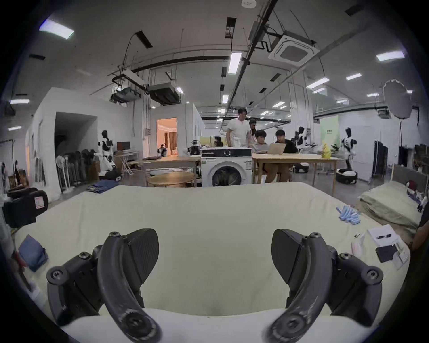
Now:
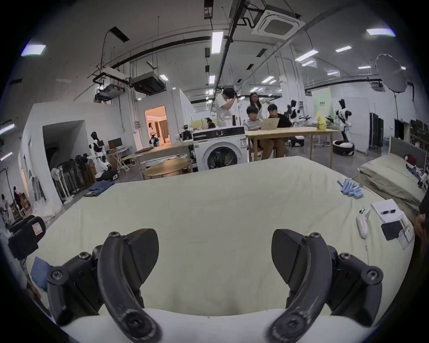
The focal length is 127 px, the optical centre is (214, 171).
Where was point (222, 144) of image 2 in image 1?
[229, 164]
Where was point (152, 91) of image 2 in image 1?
[166, 102]
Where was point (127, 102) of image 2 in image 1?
[141, 108]
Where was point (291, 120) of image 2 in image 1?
[297, 146]
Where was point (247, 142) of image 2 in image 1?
[252, 164]
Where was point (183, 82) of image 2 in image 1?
[197, 97]
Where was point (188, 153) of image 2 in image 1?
[193, 167]
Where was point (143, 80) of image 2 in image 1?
[160, 89]
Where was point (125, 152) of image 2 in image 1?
[132, 156]
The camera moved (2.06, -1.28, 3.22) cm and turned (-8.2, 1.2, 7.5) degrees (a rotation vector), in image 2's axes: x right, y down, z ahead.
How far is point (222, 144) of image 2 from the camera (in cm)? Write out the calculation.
Match in image 1: (229, 164)
Lens distortion: small
With the camera's turn undone = (229, 164) rotated by (8.2, -1.2, -7.5) degrees = (224, 144)
Shift in x = 224 - 222 = 2 px, too small to triangulate
Depth ≈ 135.1 cm
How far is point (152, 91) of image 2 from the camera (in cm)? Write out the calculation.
Match in image 1: (166, 102)
Lens distortion: too large to triangulate
Depth ≈ 464.9 cm
